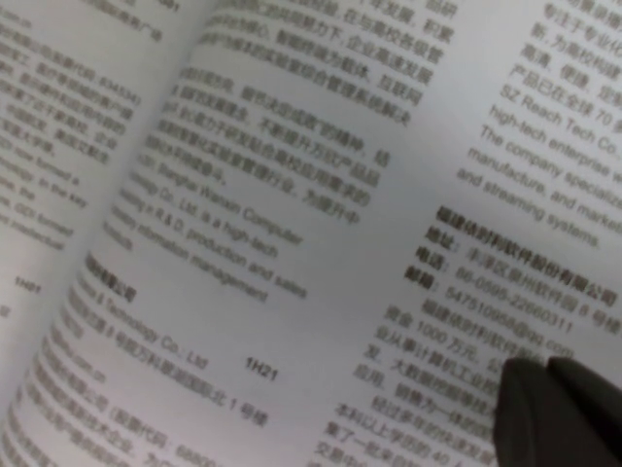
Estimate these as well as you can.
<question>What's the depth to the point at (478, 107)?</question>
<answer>12 centimetres</answer>
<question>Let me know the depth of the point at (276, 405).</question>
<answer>12 centimetres</answer>
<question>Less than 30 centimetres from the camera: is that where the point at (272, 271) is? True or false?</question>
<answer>True</answer>
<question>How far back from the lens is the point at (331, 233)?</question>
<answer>12 centimetres</answer>
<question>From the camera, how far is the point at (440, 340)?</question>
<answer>12 centimetres</answer>
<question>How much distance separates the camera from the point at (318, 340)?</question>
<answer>12 centimetres</answer>
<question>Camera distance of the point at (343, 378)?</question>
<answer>12 centimetres</answer>
